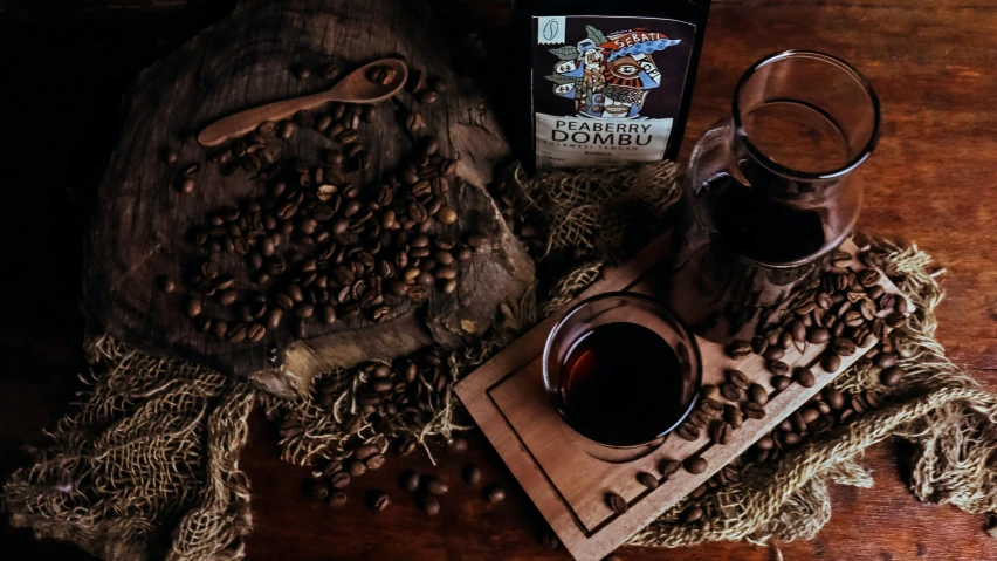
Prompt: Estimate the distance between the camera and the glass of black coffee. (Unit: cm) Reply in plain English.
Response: Approximately 63.1 centimetres.

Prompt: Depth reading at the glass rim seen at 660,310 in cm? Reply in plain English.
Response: I'd say 61.4 centimetres.

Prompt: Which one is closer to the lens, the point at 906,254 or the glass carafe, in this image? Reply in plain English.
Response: The glass carafe, by the look of it.

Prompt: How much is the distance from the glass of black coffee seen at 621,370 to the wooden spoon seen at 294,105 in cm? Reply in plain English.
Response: roughly 20.9 centimetres

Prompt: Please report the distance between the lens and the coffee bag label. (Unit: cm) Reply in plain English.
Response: Somewhere near 62.8 centimetres.

